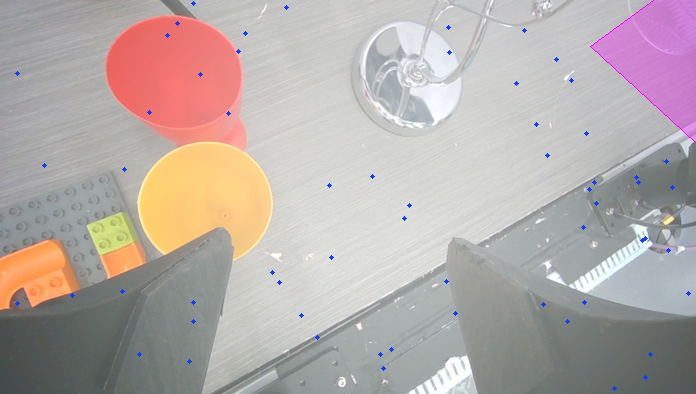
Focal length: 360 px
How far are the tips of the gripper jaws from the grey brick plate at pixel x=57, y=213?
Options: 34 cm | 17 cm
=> 34 cm
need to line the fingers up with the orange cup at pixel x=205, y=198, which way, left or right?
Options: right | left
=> left
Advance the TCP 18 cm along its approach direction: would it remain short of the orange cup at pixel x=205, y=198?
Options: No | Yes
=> No
